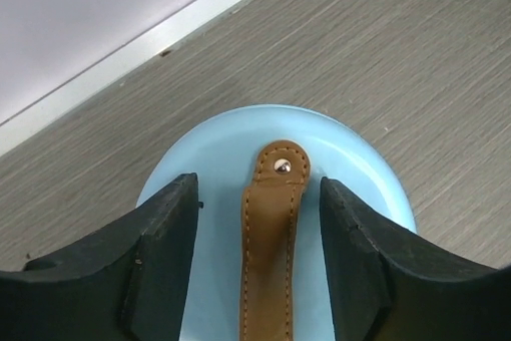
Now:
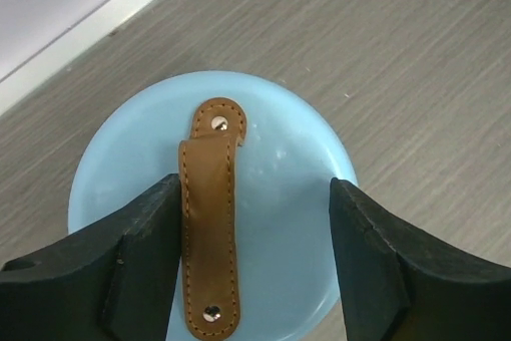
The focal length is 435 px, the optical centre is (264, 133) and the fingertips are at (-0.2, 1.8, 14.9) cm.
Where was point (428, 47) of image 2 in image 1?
[467, 88]
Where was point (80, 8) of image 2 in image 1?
[133, 28]
